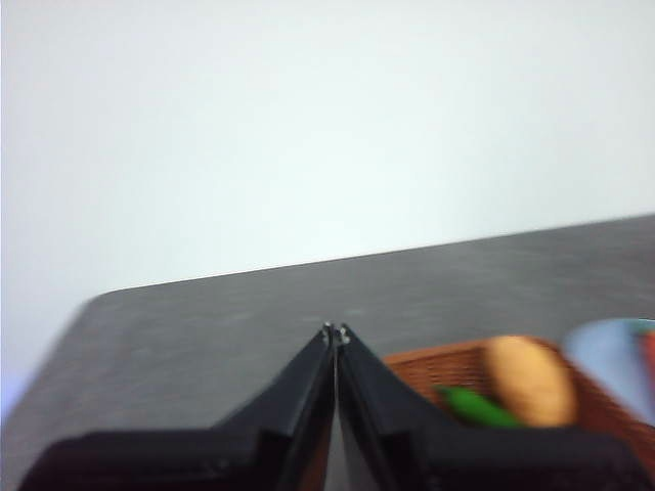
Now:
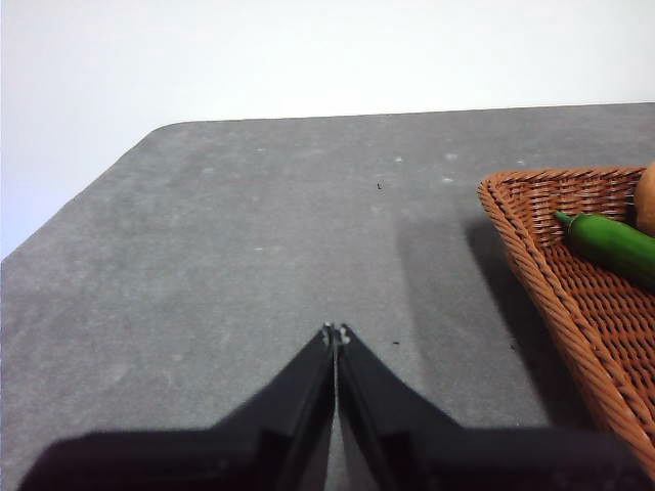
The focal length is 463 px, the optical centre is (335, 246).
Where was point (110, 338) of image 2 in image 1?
out of view
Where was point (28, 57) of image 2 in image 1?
out of view
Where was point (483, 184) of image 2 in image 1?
hidden
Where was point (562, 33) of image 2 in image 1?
[429, 191]
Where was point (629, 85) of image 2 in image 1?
[489, 222]
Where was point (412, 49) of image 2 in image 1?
[312, 213]
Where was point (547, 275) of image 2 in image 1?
hidden
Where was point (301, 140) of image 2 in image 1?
[223, 305]
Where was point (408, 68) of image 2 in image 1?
[311, 227]
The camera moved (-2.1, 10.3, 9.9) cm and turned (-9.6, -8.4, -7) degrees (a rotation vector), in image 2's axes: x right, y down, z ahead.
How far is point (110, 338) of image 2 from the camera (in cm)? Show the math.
Match in image 1: out of view, so can't triangulate
Depth ≈ 31.7 cm
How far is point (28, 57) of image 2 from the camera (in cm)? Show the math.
Match in image 1: out of view, so can't triangulate
Depth ≈ 70.6 cm
